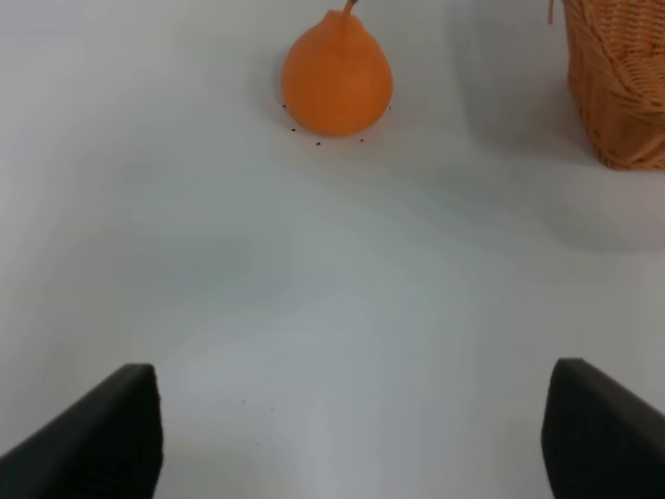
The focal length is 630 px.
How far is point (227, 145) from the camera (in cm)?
47.9
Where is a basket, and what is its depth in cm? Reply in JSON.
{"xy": [618, 78], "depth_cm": 39.5}
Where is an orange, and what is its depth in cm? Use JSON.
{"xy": [338, 76], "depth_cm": 44.2}
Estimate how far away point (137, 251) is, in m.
0.43
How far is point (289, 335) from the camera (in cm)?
39.8
